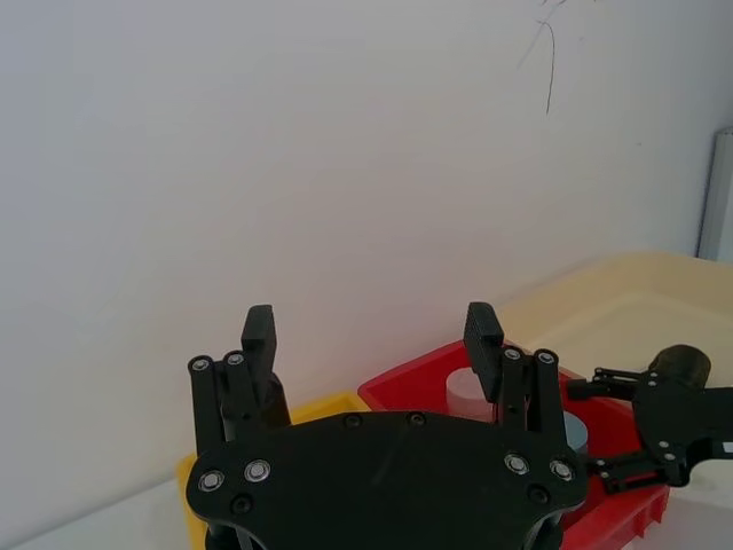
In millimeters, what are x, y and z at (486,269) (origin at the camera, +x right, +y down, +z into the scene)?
(158, 2, 606)

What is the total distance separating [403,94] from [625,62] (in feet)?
1.245

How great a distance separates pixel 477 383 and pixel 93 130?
15.31 inches

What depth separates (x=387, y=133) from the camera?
1.583ft

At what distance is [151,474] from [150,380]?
0.104m

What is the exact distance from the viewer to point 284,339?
1.572 ft

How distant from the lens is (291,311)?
47.7cm

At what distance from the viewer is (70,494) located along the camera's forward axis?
42.0 cm

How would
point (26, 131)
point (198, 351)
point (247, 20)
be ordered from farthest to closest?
1. point (198, 351)
2. point (247, 20)
3. point (26, 131)

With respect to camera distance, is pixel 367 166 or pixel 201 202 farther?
pixel 367 166

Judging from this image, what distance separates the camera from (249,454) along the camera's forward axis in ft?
0.363

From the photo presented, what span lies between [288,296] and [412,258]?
0.158m

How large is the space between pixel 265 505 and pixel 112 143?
36.0 centimetres

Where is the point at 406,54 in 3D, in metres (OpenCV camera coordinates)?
(0.039, -0.223, 0.468)

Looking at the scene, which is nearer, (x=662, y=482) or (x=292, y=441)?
(x=292, y=441)

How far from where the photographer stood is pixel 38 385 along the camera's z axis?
382mm

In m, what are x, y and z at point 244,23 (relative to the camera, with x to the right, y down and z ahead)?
(-0.107, -0.211, 0.387)

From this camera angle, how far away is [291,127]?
1.413 feet

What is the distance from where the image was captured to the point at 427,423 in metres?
0.118

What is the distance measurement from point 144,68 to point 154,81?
0.46 inches

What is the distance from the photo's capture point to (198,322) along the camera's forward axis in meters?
0.434

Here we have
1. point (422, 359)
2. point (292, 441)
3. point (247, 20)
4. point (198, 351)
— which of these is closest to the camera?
point (292, 441)

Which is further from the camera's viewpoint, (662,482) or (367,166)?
(367,166)
